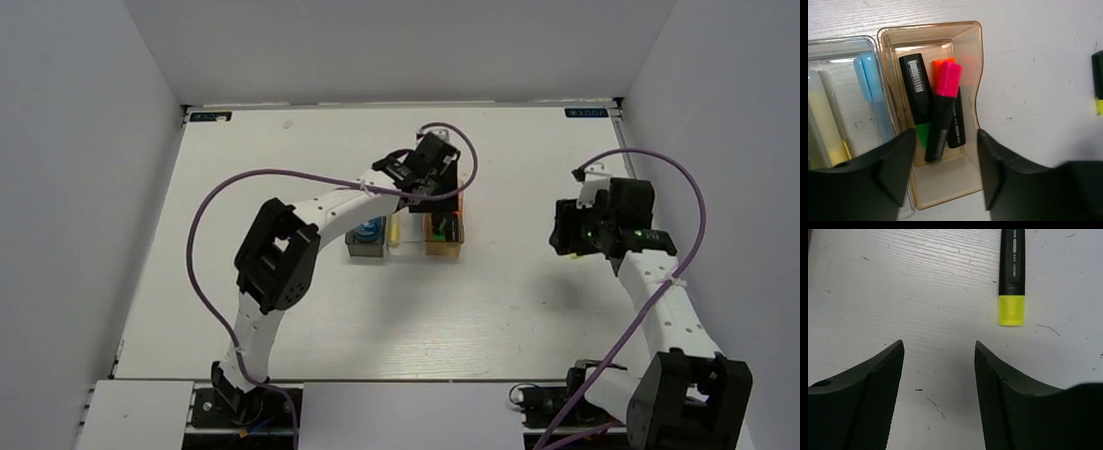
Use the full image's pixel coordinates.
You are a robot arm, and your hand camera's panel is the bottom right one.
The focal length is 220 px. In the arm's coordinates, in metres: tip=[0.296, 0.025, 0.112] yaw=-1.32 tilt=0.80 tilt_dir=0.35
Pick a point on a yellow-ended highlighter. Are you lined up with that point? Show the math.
Yellow-ended highlighter: pixel (1012, 274)
Spot straight below the gripper: (950, 328)
Gap right in the picture ~ 0.065 m
Gap up in the picture ~ 0.059 m
Picture right, in the arm's axes = (cos(yaw), sin(yaw)) = (cos(-1.32), sin(-1.32)) = (0.248, -0.969)
Picture up, in the arm's axes = (-sin(yaw), cos(yaw)) = (0.969, 0.248)
Move = gap right * picture right + gap up * picture up = 0.065 * (0.248, -0.969) + 0.059 * (0.969, 0.248) = (0.073, -0.048) m
Target = tip + move = (0.296, 0.025) + (0.073, -0.048) = (0.369, -0.023) m
Length of the move = sqrt(0.073**2 + (-0.048)**2) = 0.087 m
Lined up (within 0.02 m)? 0.087 >= 0.02, so no
